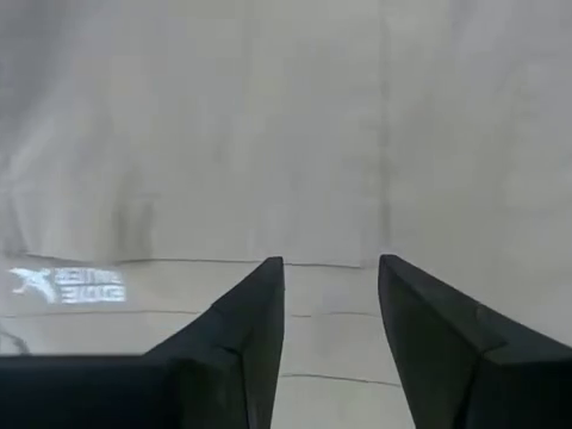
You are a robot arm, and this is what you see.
(1) What depth would a depth sensor at the camera report for the point at (273, 347)? A rough figure will do. Tell me briefly.
Solution: About 9cm.
(2) How far from the camera would you say the point at (417, 130) is? A rough figure will do. Answer in a sentence.
Solution: The point at (417, 130) sits about 15cm away.
(3) Need the farther of the point at (125, 343) and the point at (554, 229) from the camera. Answer in a sentence.
Solution: The point at (125, 343) is deeper.
(4) How long would a straight line from the point at (273, 347) to the point at (249, 118) be? A rough figure will do. Tell me briefly.
Solution: Estimated: 10cm.
(5) What distance separates the point at (348, 150) from the camera? A rough figure will do. Tell me briefly.
Solution: Around 16cm.
